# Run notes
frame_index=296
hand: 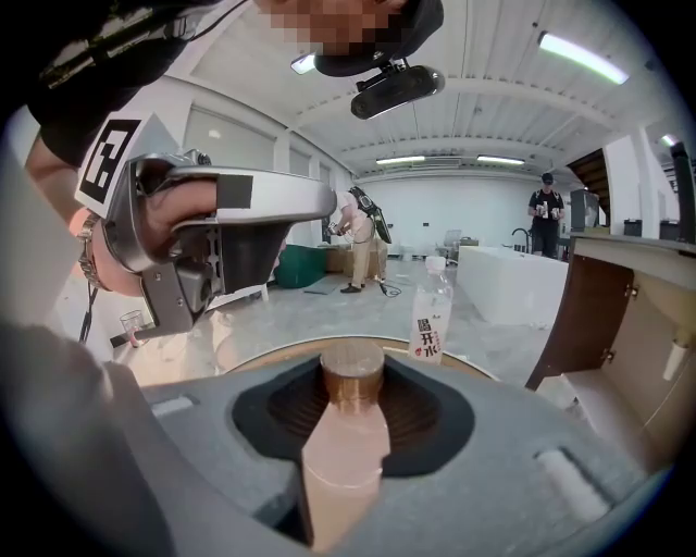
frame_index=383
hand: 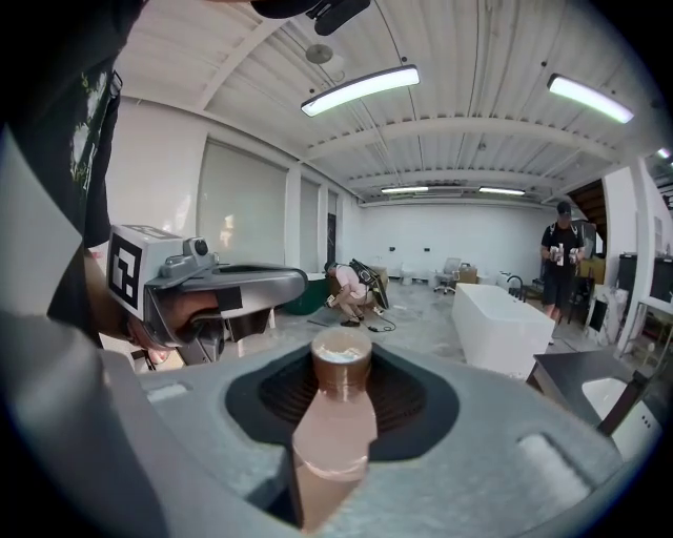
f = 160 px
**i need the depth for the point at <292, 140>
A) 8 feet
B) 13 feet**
A

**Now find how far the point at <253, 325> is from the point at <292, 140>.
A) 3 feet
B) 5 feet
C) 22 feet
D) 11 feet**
D

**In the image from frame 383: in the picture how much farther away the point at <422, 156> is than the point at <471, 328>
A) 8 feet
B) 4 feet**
B

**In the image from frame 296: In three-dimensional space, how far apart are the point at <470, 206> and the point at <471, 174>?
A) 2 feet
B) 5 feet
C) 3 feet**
C

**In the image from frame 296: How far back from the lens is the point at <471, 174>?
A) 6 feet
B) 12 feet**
B

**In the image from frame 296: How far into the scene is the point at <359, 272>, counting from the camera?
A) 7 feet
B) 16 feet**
A

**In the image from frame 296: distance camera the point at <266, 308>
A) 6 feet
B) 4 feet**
A

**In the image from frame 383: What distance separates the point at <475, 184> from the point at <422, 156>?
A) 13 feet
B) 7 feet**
B

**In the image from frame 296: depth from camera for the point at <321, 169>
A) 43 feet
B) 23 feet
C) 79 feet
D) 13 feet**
D

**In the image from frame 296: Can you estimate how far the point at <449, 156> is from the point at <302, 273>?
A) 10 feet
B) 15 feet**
B

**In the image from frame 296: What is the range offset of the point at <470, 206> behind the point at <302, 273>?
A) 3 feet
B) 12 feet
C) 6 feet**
C

